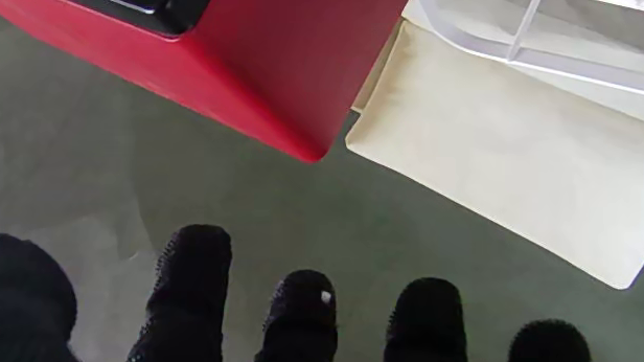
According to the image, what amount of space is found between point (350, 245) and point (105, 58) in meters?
0.32

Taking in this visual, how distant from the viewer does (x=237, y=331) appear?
604mm

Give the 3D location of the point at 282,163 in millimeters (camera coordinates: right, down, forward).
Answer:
(-47, -18, 651)

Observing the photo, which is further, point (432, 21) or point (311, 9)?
point (432, 21)

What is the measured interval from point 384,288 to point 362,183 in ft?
0.37

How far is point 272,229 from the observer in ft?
2.07

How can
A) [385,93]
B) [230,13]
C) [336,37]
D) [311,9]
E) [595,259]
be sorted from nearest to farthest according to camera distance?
[230,13] < [311,9] < [336,37] < [595,259] < [385,93]

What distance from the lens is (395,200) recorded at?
0.61 meters

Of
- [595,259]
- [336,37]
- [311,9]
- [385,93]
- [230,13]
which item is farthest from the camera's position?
[385,93]

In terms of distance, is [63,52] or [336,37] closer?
[336,37]

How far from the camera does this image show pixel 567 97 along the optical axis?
1.910 feet

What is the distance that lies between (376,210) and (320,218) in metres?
0.06

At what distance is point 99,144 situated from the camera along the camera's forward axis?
70.7 centimetres

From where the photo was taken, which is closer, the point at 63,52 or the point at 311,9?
the point at 311,9

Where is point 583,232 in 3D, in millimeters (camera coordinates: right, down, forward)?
(237, 49, 551)

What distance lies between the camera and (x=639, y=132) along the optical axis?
1.827 ft

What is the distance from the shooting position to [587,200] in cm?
55.7

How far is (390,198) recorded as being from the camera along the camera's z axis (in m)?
0.61

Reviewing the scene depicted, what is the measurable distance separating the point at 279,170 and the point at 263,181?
0.02 m

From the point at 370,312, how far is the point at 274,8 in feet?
1.27

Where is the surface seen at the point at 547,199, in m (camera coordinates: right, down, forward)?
(0.210, 0.019, 0.566)

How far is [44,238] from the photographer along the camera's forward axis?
27.14 inches

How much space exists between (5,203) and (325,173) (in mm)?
433
